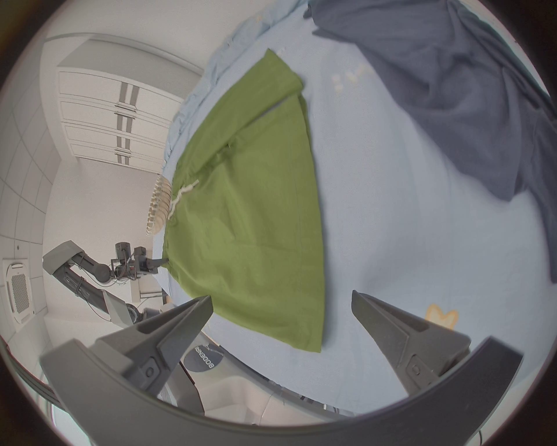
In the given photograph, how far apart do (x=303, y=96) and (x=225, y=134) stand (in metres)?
0.13

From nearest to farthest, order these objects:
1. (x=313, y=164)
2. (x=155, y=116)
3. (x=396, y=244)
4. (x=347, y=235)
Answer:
(x=396, y=244), (x=347, y=235), (x=313, y=164), (x=155, y=116)

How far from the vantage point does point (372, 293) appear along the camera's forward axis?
0.09 meters

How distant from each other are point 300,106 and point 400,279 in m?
0.20

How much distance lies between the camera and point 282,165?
15.4 centimetres

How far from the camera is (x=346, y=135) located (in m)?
0.12

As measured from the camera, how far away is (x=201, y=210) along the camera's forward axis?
0.25 meters

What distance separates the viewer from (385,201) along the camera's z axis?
0.09 meters

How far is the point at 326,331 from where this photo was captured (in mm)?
107

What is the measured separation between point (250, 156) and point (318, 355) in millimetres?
241

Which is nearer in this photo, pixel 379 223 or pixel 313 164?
pixel 379 223

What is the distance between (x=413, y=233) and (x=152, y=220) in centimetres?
70.2

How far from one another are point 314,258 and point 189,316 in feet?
0.31

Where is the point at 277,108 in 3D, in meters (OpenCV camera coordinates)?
(-0.001, -0.146, 0.163)

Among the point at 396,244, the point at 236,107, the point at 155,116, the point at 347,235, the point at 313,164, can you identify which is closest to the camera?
the point at 396,244

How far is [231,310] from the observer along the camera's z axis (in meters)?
0.17

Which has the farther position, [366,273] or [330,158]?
[330,158]

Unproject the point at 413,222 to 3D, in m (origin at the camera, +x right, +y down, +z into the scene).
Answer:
(0.090, 0.000, 0.079)

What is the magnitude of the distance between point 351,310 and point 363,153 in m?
0.12

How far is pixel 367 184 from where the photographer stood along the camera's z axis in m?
0.10

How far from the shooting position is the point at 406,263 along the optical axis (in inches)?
3.12

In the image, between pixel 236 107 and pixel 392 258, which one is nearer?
pixel 392 258

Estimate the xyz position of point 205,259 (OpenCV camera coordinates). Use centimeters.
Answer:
(-11.9, 6.0, 23.1)
